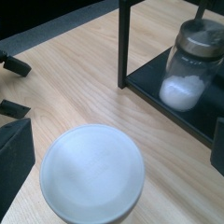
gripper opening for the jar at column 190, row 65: 6 centimeters
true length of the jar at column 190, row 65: 11 centimeters
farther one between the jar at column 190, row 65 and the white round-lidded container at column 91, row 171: The jar
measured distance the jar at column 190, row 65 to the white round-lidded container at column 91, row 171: 17 centimeters
